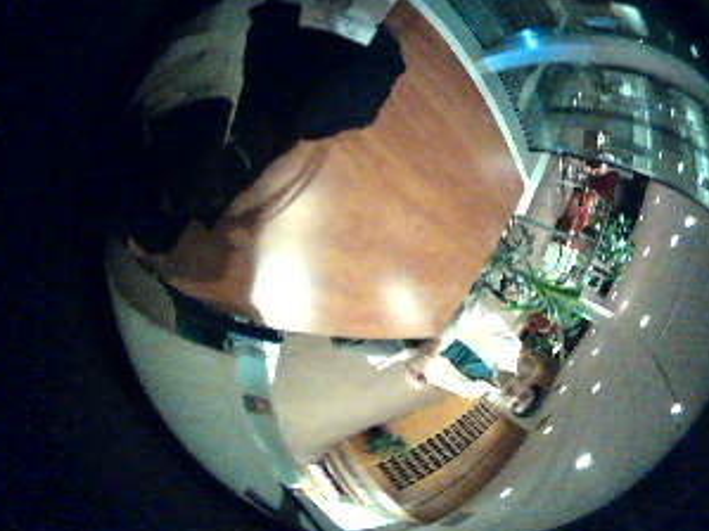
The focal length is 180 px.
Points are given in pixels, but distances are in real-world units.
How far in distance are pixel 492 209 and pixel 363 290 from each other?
0.388 metres

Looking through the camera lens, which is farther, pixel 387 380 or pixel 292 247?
pixel 387 380

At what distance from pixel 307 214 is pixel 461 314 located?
87.4 cm

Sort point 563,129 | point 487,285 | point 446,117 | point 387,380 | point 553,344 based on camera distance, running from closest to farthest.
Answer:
point 446,117, point 563,129, point 487,285, point 387,380, point 553,344

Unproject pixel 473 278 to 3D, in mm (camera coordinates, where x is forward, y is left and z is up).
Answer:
(476, -360, -55)

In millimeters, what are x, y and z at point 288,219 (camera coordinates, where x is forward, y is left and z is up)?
(255, 97, 61)

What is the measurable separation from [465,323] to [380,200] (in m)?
0.827

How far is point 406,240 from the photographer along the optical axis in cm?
32.9

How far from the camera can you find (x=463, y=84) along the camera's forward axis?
0.176 m

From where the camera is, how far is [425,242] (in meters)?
0.345

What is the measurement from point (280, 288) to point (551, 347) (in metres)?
7.710

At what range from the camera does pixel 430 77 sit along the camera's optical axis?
0.170m

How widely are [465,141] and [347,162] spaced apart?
0.798 ft

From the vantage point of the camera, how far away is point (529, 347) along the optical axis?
13.188 ft

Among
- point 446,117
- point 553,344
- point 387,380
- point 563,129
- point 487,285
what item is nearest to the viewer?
point 446,117

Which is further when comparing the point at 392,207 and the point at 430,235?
the point at 430,235

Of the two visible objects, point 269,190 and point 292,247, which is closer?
point 269,190

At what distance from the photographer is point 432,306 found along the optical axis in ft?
1.539

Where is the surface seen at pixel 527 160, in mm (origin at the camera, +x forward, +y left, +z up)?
(586, -994, 619)

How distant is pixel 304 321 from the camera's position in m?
0.357

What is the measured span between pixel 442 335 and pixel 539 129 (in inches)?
48.24

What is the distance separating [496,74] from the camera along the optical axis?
306 millimetres

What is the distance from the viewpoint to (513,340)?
0.650 metres
